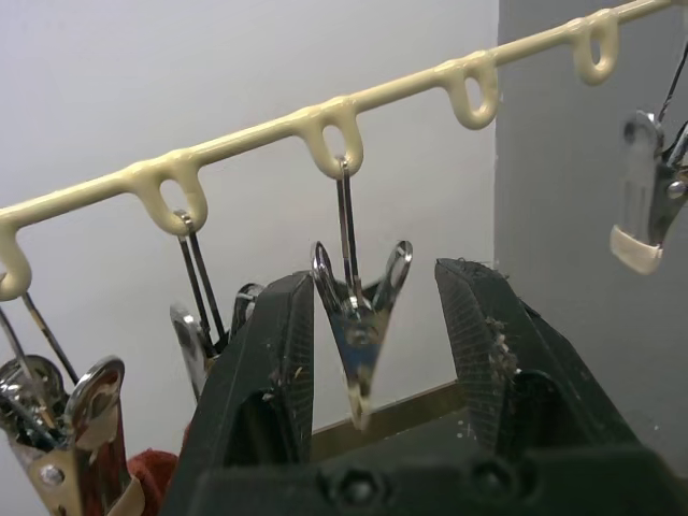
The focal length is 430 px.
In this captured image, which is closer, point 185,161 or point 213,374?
point 213,374

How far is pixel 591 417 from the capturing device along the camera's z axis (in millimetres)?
61

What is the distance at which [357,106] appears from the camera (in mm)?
116

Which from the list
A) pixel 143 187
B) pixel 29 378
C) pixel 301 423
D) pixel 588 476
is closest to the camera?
pixel 588 476

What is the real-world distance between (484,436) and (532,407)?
12 millimetres

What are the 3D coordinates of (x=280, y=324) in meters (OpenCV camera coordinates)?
(-0.013, 0.012, 0.078)

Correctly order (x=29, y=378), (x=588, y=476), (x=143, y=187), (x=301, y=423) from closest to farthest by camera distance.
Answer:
(x=588, y=476) < (x=301, y=423) < (x=143, y=187) < (x=29, y=378)

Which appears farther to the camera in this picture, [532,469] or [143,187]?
[143,187]

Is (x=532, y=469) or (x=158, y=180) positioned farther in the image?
(x=158, y=180)

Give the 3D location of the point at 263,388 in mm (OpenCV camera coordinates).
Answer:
(-13, 20, 65)

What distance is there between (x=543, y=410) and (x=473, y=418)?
0.055 ft

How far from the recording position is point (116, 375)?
14.2 cm

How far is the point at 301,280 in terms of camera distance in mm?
97

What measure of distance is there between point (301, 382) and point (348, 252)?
0.261 feet

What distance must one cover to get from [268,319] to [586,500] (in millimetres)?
55

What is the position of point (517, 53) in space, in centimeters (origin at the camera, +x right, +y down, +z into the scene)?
(4.9, -5.9, 12.2)

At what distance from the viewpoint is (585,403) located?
62 millimetres

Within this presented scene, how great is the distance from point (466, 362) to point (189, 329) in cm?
10.8

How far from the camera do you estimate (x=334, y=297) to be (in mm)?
127

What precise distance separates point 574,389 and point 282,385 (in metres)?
0.045

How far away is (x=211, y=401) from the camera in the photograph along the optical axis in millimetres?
66

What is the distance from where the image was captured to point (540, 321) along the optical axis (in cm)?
7.4

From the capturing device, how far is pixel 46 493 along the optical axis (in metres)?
0.160
